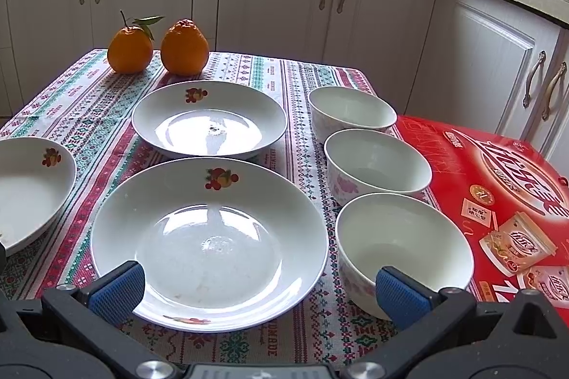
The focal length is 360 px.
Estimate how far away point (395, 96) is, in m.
1.296
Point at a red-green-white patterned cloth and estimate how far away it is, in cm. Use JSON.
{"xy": [84, 110], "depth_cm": 45.1}
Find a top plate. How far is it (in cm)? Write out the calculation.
Pixel: (202, 119)
Edge pixels: (131, 117), (286, 121)
Apparent size = √((286 - 131)² + (121 - 117)²) = 155 px
Actual size ≈ 18.0 cm
Depth = focal length · actual size / apparent size = 360 · 18.0 / 155 = 41.8 cm
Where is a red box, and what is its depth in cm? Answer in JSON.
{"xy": [519, 215], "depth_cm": 38.7}
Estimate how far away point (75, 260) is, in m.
0.261
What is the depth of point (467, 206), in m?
0.390
